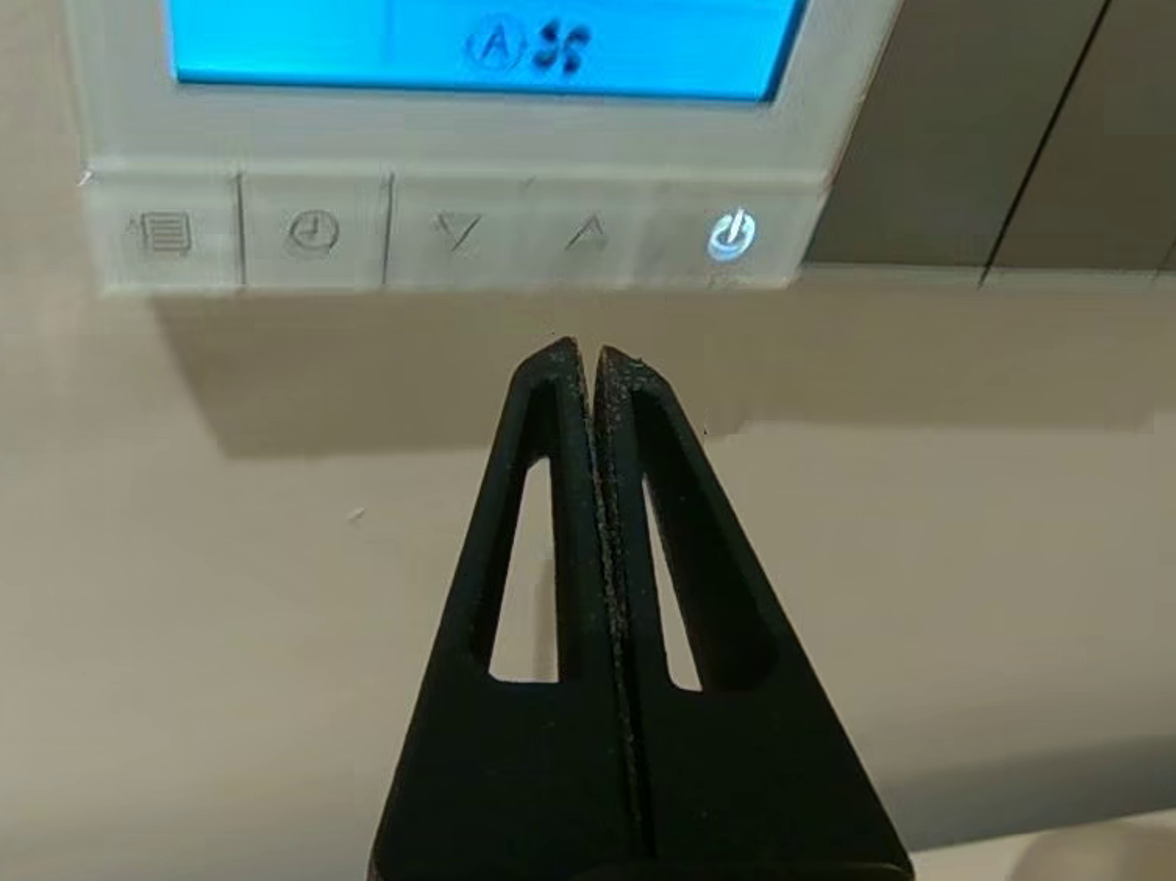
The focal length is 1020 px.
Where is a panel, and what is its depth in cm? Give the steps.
Location: (475, 138)
Opposite edges: (72, 64), (876, 64)
Size in pixels = 876 - 72 = 804 px
Real size ~ 8.4 cm
Distance = focal length * real size / size in pixels = 1020 * 8.4 / 804 = 10.7 cm
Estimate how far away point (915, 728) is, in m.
0.26
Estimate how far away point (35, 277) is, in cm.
12.9
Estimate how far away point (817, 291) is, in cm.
15.6
